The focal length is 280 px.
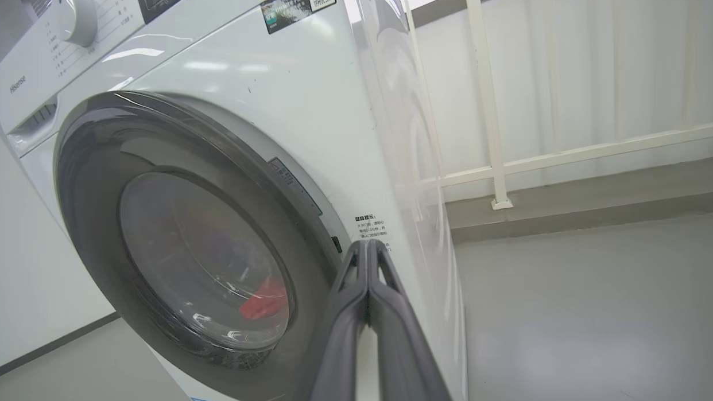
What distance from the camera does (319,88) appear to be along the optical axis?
244 mm

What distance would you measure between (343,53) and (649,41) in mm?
1124

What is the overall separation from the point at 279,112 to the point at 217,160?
2.81 inches

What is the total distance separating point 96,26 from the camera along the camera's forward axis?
29.0cm

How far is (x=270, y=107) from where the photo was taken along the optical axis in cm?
26.3

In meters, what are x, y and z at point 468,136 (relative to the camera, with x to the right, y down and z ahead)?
(0.418, -0.238, 1.043)

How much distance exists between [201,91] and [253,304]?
14.30 inches

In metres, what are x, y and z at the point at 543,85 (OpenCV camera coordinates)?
(0.627, -0.388, 0.922)

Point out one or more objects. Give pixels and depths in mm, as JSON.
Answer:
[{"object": "white control dial", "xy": [78, 20], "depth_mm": 281}]

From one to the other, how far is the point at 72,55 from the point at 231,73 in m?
0.228

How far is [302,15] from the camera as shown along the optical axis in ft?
0.748

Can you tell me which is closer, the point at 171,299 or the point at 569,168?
the point at 171,299

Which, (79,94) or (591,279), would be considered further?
(591,279)

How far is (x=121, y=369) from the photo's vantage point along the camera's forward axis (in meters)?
1.002

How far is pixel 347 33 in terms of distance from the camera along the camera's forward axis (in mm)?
223

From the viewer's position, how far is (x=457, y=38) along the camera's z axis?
94.1cm

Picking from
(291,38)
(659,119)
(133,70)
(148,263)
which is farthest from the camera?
(659,119)

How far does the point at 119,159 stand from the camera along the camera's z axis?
0.313 m
